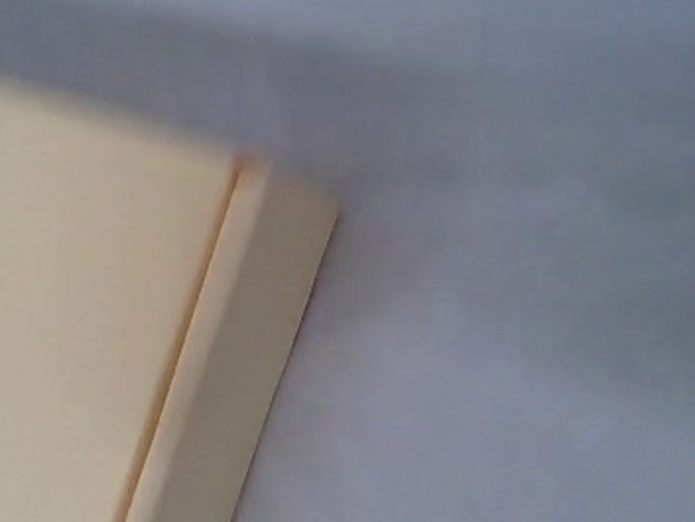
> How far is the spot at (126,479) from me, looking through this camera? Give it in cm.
Approximately 13.4 centimeters.
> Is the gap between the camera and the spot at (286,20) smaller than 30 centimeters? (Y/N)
Y.
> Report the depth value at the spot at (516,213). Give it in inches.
Maybe 6.3 inches.
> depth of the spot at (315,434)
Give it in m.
Depth: 0.169 meters.
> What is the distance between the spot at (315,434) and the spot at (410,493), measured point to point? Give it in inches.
approx 1.0 inches
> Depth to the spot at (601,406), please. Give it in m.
Roughly 0.151 meters from the viewpoint.
